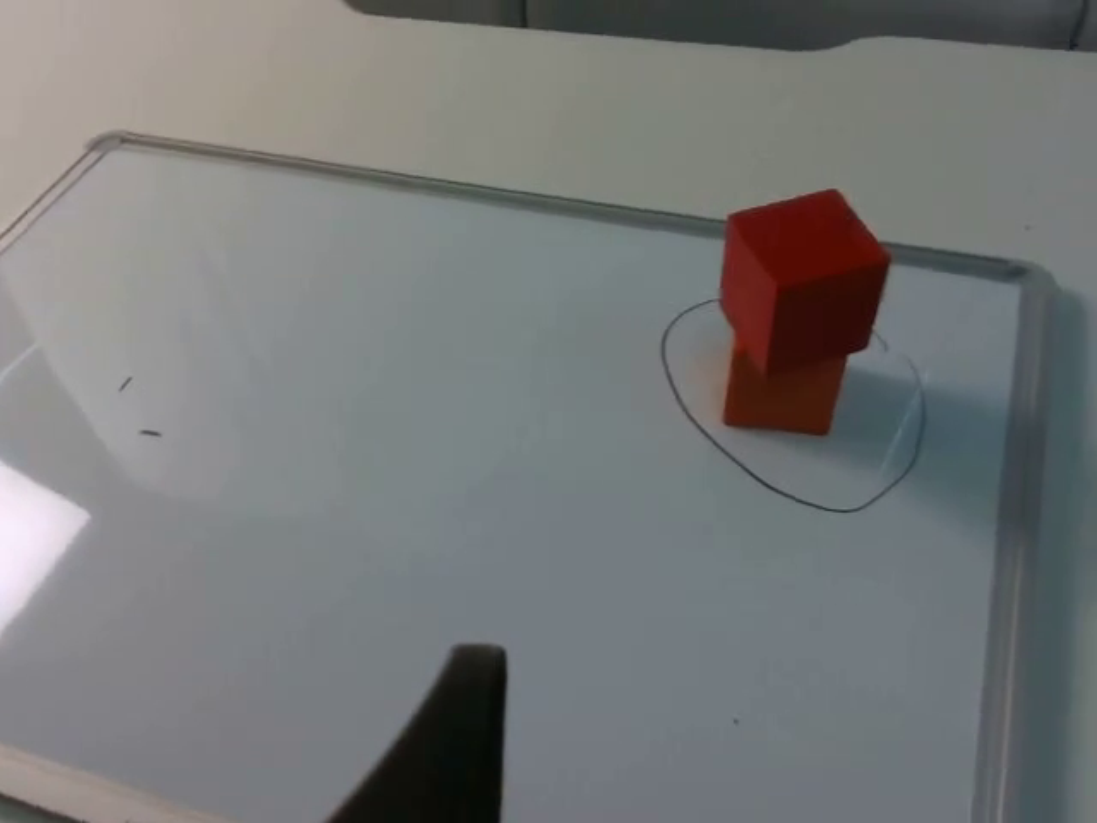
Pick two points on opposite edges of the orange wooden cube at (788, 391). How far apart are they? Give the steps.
Actual span: about 4.7 cm
Edge pixels: (729, 382), (835, 399)
Span in the image = sqrt((835 - 729)^2 + (399 - 382)^2) = 107 px
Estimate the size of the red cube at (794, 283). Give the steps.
Actual span: about 7.4 cm
Edge pixels: (722, 301), (889, 260)
Span in the image = sqrt((889 - 722)^2 + (301 - 260)^2) = 172 px
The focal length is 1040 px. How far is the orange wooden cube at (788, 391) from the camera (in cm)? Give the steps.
Distance from the camera = focal length * actual span / span in the image = 1040 * 4.7 / 107 = 45.7 cm
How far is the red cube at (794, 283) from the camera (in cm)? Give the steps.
Distance from the camera = focal length * actual span / span in the image = 1040 * 7.4 / 172 = 44.7 cm
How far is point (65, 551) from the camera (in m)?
0.47
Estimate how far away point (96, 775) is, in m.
0.40
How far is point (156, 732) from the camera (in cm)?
41.3
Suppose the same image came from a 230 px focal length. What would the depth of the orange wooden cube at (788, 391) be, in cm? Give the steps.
Distance from the camera = focal length * actual span / span in the image = 230 * 4.7 / 107 = 10.1 cm
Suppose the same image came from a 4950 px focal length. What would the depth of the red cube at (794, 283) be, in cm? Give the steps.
Distance from the camera = focal length * actual span / span in the image = 4950 * 7.4 / 172 = 213.0 cm
